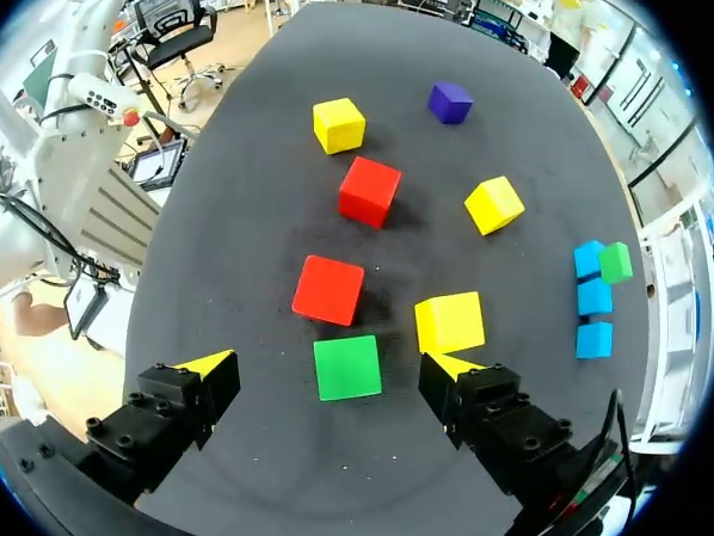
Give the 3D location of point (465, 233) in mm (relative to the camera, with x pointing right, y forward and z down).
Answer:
(79, 172, -25)

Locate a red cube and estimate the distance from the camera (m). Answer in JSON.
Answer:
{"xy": [328, 290], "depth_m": 0.121}

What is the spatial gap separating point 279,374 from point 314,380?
21 mm

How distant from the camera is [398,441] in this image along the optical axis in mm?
128

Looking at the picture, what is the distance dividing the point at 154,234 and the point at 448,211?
0.23 metres

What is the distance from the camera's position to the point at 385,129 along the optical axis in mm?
195

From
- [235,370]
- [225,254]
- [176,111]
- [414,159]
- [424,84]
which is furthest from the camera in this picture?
[176,111]

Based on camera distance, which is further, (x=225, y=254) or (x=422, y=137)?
(x=422, y=137)

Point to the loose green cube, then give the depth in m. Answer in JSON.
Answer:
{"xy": [348, 368], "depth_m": 0.112}

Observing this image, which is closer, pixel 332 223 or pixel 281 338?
pixel 281 338

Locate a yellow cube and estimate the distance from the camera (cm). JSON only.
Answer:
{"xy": [449, 321], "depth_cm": 12.2}

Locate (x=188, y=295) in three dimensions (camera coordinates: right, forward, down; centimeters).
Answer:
(-11.3, 14.2, 1.9)

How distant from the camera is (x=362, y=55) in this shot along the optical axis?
9.28 inches

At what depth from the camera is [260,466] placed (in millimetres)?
115

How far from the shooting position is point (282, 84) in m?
0.21

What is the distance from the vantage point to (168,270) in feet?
0.47

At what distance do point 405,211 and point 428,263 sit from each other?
39 millimetres

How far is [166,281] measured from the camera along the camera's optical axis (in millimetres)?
143

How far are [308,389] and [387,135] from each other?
20.1 centimetres

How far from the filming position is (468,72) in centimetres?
25.0
